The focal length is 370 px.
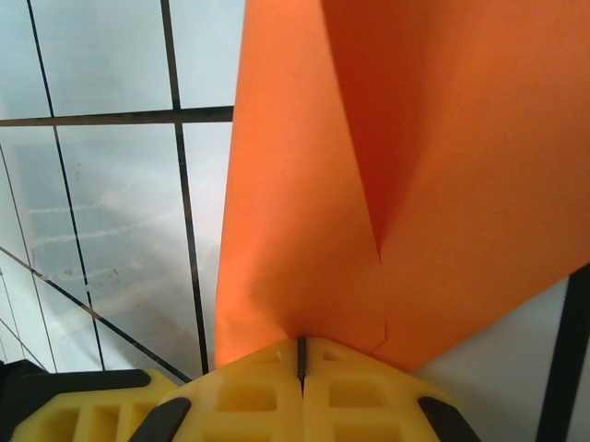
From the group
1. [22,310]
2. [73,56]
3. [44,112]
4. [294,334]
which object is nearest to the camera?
[294,334]

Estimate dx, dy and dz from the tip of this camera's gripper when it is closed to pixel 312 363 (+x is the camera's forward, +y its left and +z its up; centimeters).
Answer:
(-1.8, -0.2, 0.6)

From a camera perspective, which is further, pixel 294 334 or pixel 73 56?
pixel 73 56

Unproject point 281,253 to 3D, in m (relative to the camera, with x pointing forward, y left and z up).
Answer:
(0.083, 0.003, -0.007)

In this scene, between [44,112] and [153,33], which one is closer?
[153,33]

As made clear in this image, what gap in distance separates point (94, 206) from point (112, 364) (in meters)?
0.092

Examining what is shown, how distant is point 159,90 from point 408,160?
82 millimetres

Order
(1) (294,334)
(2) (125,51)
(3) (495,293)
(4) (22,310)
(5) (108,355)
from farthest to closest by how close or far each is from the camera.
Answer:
1. (4) (22,310)
2. (5) (108,355)
3. (2) (125,51)
4. (1) (294,334)
5. (3) (495,293)

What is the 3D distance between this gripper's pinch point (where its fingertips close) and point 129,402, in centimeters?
5.7

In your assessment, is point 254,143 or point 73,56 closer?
point 254,143

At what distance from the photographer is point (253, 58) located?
7.3 cm

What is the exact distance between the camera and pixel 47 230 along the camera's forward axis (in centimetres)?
21.2

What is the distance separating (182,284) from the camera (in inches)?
5.05

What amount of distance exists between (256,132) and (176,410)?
0.181 ft

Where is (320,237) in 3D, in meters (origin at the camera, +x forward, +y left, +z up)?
(0.076, -0.005, -0.003)

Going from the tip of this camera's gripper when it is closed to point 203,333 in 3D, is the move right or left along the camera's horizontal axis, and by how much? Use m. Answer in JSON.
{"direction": "left", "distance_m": 0.034}

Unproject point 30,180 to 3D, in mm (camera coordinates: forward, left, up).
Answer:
(210, 154, 26)

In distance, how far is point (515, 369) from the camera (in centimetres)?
6.3

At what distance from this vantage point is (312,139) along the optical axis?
0.070 m

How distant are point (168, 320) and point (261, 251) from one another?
77 mm

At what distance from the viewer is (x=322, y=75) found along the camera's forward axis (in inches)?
2.59

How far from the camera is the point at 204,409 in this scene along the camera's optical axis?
61 mm

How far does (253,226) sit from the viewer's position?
0.085 m

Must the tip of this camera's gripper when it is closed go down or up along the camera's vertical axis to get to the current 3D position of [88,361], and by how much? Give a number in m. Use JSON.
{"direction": "down", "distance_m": 0.050}

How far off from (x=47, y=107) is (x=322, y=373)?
176 mm

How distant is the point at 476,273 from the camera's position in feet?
0.201
